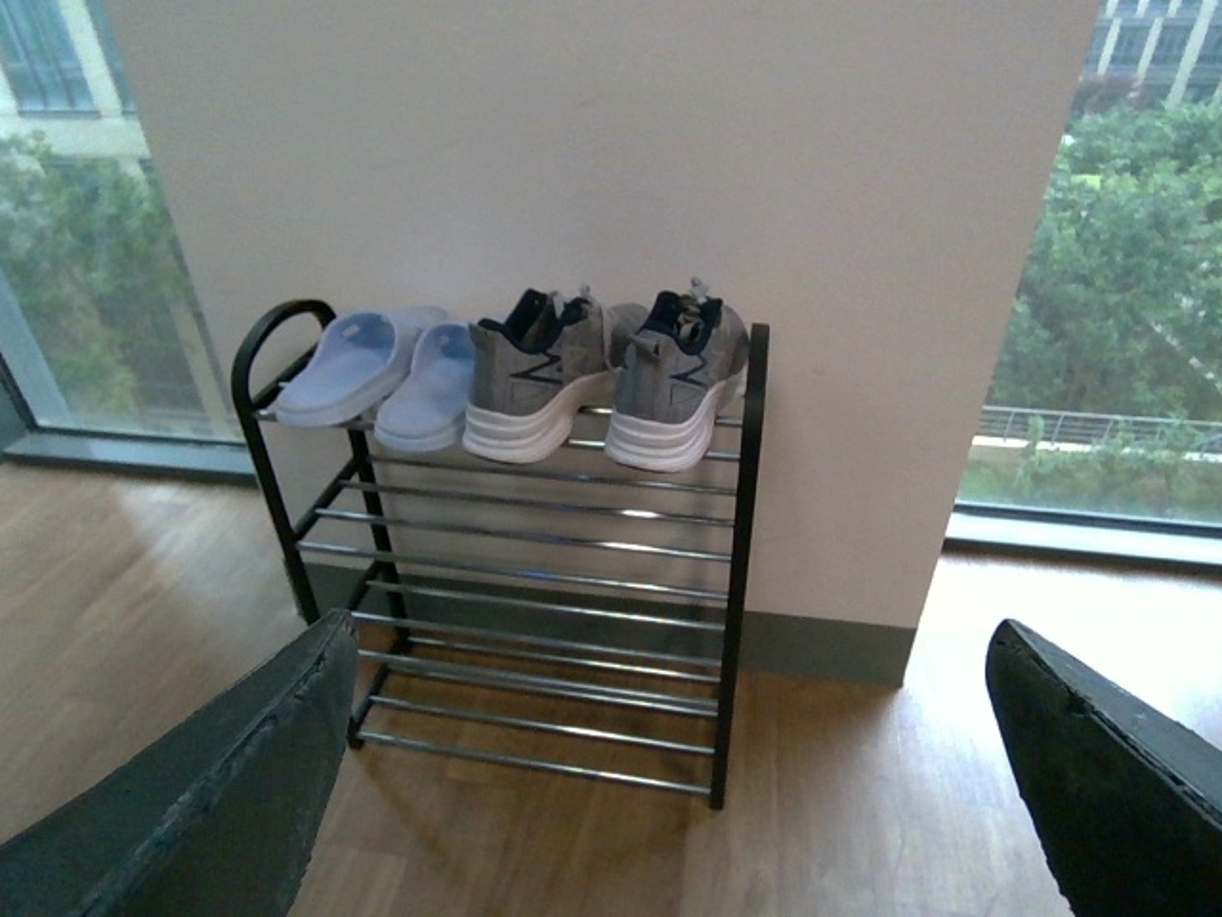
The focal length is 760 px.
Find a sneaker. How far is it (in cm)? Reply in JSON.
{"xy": [684, 363], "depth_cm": 59.0}
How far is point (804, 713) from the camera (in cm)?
104.7
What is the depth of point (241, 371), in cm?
67.8
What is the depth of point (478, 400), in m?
0.64
